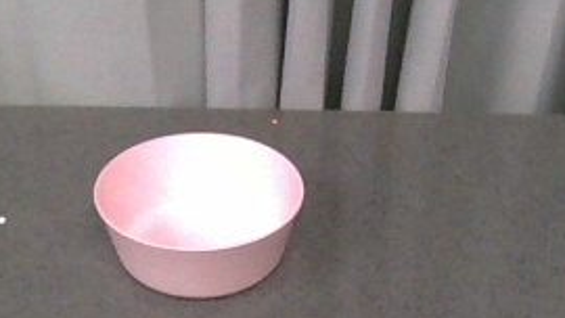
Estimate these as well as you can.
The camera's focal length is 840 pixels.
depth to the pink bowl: 21.0in
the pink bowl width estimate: 4.4in
